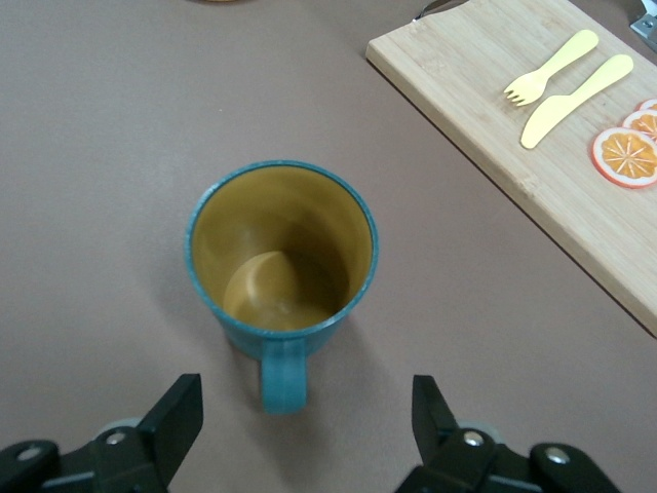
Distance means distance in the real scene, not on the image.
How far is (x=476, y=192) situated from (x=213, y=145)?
0.687 feet

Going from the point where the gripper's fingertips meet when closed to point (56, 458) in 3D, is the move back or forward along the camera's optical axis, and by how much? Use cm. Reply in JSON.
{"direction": "back", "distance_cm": 6.3}

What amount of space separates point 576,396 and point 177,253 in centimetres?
27.7

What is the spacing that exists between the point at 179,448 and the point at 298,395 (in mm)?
49

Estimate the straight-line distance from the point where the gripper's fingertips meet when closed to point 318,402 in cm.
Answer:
7.6

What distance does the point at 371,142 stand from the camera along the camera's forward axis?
0.324m

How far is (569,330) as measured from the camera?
0.275 meters

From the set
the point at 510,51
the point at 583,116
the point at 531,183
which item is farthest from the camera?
the point at 510,51

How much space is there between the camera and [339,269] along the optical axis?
0.244 meters

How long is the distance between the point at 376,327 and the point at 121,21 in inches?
13.45

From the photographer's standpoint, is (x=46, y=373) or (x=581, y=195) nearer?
(x=46, y=373)

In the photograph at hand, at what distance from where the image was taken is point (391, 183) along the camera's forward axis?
309mm

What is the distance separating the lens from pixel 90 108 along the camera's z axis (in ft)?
0.995

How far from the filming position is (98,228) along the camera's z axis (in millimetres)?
263

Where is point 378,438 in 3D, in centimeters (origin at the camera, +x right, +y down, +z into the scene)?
(2.7, 10.9, 23.0)

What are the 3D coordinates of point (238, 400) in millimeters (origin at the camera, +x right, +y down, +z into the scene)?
(-54, 86, 230)

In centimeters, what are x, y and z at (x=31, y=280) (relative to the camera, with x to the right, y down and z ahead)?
(-18.5, 1.8, 24.3)

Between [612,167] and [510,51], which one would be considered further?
[510,51]

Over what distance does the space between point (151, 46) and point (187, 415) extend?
12.75 inches

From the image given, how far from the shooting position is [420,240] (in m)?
0.291

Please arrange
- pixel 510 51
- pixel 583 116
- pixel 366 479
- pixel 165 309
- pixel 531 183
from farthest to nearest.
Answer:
pixel 510 51 > pixel 583 116 > pixel 531 183 > pixel 165 309 > pixel 366 479

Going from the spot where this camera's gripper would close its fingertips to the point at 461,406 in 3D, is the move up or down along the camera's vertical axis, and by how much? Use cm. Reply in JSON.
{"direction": "down", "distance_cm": 3.3}

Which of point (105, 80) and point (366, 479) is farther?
point (105, 80)

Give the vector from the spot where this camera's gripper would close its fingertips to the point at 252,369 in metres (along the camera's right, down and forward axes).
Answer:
(-0.037, 0.009, 0.074)

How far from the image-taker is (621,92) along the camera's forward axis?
0.364 meters

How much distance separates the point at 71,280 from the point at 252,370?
12.6 cm

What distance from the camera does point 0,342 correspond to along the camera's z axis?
226 mm
